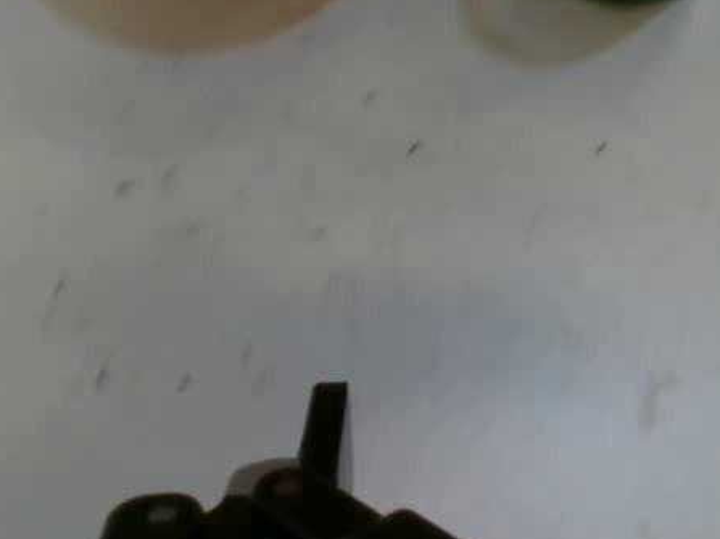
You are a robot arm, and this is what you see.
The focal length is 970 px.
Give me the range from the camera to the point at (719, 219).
Roughly 329 mm from the viewpoint.
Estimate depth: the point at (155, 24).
That's 377 mm.
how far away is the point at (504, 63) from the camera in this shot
Roughly 358 mm from the viewpoint.
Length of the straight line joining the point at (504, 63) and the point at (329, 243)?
My estimate is 95 mm.
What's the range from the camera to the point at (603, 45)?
Roughly 357 mm from the viewpoint.
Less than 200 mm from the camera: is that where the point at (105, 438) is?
No.
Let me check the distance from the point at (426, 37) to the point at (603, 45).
My estimate is 65 mm.
